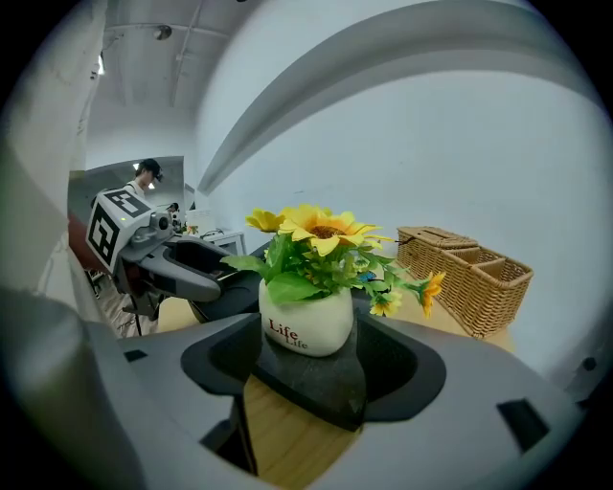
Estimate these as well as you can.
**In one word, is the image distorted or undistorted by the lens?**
Distorted

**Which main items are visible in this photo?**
The photo shows artificial-looking yellow flowers in a white pot, a woven basket, gripper jaws, a device bearing black-and-white markers, and a person in the background.

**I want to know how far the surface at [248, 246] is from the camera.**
Approximately 49.7 in

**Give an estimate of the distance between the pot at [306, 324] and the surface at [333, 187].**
Approximately 20.1 in

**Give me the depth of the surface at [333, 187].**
Approximately 21.2 in

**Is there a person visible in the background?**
Yes, a person wearing dark headgear is visible in the background on the left.

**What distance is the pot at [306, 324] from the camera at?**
Approximately 5.4 in

